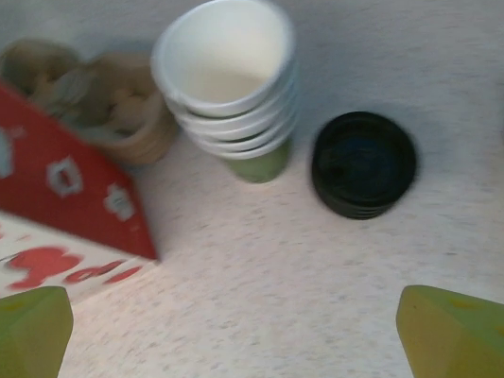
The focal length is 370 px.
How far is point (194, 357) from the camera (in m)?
0.34
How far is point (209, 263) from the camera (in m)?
0.37
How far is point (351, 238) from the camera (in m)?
0.34
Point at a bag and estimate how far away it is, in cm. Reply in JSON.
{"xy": [8, 200], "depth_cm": 20.4}
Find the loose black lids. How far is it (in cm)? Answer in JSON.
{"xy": [363, 163], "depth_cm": 33.0}
